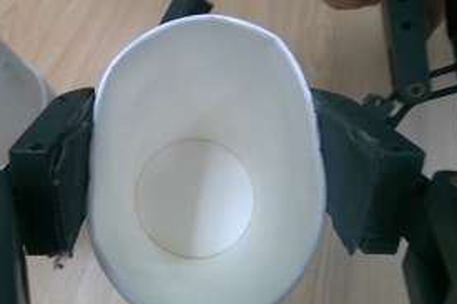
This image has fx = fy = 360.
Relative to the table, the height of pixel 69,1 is 0 centimetres.
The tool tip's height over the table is 14 centimetres.
